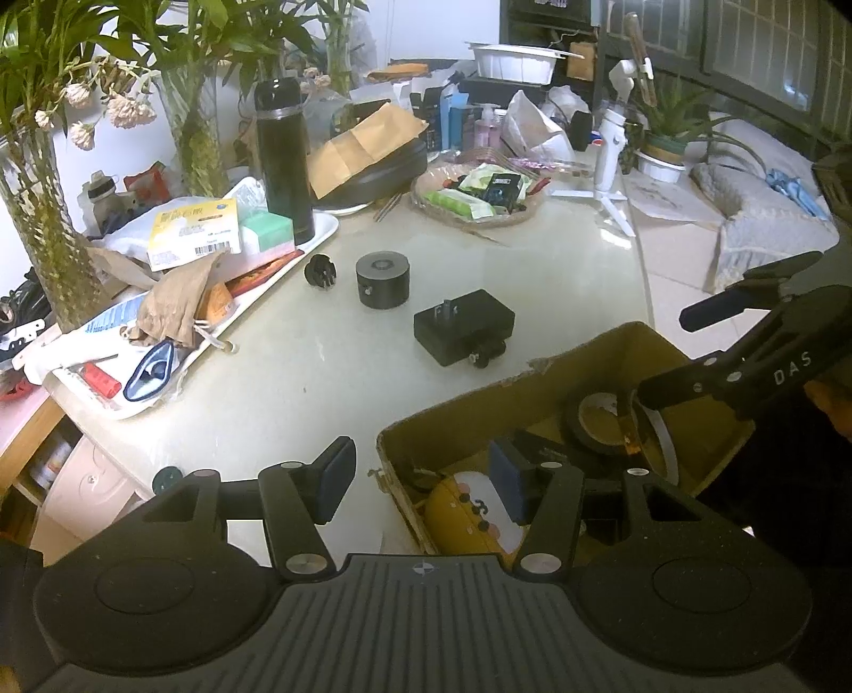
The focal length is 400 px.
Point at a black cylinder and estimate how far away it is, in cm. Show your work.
Location: (383, 279)
Endpoints: (357, 280), (409, 280)
Size in the image = 409 - 357 = 52 px
Actual size ≈ 5.6 cm
Distance = focal length × actual size / size in the image = 400 × 5.6 / 52 = 43.1 cm
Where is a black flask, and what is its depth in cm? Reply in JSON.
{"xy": [283, 160], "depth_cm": 45.0}
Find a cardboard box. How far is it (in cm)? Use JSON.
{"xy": [458, 412], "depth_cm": 24.2}
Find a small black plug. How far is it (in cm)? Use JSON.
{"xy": [319, 270], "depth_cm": 43.7}
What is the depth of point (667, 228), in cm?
114.5
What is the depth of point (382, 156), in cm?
52.9
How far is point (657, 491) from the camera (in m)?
0.075
